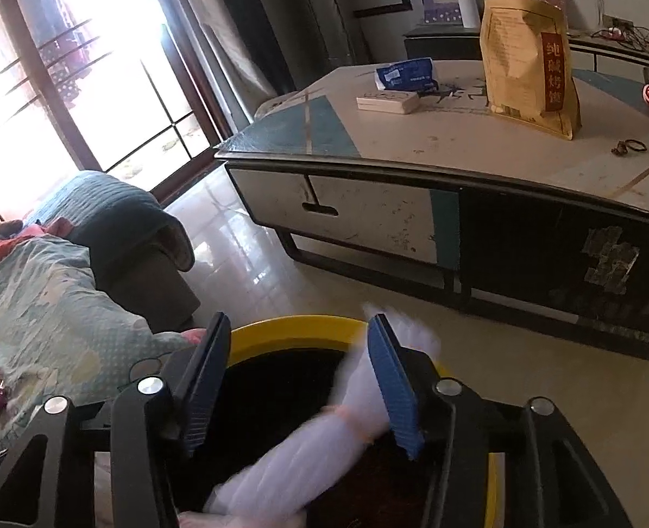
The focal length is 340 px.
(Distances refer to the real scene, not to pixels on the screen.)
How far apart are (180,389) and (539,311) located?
2.632ft

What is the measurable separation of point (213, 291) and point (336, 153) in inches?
28.70

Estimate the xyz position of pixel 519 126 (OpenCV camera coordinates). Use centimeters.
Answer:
(37.9, -25.1, 51.9)

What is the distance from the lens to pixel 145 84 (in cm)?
153.9

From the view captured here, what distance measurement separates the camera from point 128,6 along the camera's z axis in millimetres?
1241

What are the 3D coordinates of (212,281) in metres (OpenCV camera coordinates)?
(-0.414, 0.070, 1.184)

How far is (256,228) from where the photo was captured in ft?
4.459

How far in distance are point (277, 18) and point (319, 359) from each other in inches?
84.99

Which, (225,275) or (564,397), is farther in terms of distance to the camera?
(225,275)

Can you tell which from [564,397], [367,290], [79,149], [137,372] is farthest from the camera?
[79,149]

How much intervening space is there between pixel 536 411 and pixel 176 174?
2.144m

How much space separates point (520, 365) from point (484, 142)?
0.488 meters

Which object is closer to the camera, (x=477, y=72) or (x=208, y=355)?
(x=208, y=355)

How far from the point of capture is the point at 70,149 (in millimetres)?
1307

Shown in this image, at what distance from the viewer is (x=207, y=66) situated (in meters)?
1.621

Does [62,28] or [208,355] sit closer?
[208,355]

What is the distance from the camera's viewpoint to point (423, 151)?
55.3cm

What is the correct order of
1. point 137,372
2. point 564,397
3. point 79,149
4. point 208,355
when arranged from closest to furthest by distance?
point 208,355
point 137,372
point 564,397
point 79,149

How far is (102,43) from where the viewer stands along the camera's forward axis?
1.244 meters

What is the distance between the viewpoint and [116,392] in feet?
0.679

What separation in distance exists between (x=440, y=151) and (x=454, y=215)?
11.4 centimetres

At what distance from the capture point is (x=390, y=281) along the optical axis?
2.983 feet

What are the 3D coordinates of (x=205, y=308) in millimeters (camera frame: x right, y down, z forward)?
(-406, 156, 1090)
